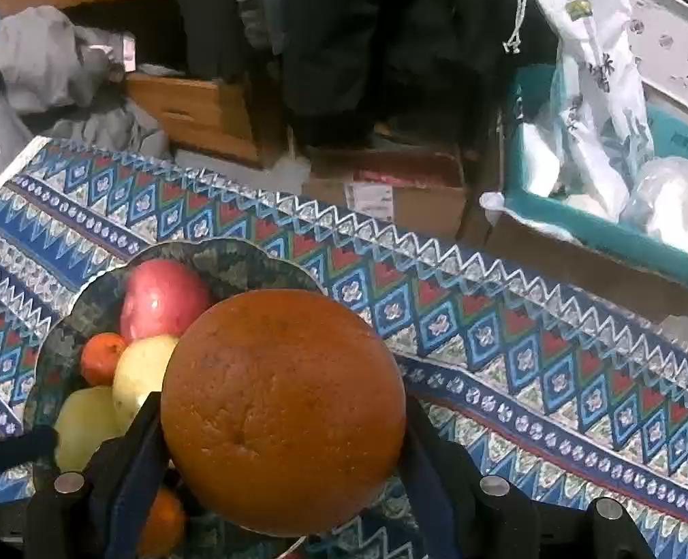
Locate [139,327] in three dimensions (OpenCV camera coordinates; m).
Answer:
(-0.134, 0.031, 0.252)

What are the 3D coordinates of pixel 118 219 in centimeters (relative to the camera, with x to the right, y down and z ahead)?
(-21.4, -6.0, 36.0)

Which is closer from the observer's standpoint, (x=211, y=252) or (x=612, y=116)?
(x=211, y=252)

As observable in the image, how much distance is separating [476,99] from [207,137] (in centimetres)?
57.9

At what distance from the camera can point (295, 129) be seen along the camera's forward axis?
0.830 metres

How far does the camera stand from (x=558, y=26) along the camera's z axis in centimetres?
32.2

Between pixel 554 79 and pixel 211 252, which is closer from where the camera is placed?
pixel 211 252

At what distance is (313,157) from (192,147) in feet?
1.107

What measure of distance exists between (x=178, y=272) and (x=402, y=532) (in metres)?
0.221

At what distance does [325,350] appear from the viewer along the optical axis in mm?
89

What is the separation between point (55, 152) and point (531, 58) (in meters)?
0.626

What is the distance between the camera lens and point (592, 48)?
329 millimetres

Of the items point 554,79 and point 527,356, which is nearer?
point 527,356

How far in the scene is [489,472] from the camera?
9.46 inches

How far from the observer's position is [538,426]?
0.851 feet

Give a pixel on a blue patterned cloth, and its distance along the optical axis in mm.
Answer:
(537, 402), 267 mm

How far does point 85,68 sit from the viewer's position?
60.9 centimetres

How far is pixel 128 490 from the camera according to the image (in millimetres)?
69
